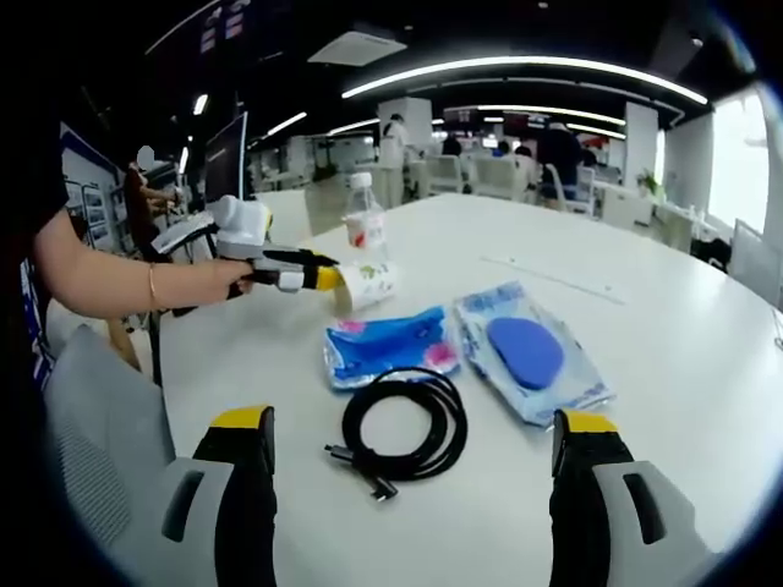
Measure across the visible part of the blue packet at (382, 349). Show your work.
Actual size ≈ 14.0 cm
Endpoints: (324, 359), (451, 339)
Size in pixels = √((451 - 324)² + (359 - 339)²) = 129 px
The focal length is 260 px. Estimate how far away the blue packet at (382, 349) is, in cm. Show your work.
Distance from the camera = focal length · actual size / size in pixels = 260 · 14.0 / 129 = 28.2 cm
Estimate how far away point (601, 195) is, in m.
2.118
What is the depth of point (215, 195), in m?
0.565
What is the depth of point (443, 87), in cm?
429.2
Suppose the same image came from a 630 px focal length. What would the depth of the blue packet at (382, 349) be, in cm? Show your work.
Distance from the camera = focal length · actual size / size in pixels = 630 · 14.0 / 129 = 68.4 cm
